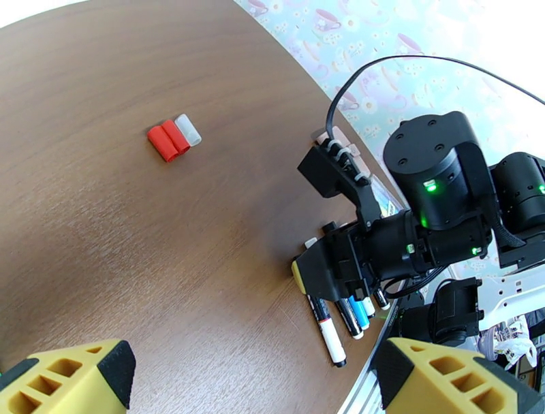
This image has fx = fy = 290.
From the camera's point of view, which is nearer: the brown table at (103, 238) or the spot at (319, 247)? The brown table at (103, 238).
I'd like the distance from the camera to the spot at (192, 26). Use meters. 0.393 m.
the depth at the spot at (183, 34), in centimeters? 37.3 cm.
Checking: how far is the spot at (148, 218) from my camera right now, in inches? 9.8 in.
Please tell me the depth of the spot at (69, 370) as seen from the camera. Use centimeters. 6.3 cm.
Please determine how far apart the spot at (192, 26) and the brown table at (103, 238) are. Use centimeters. 37.9 cm.
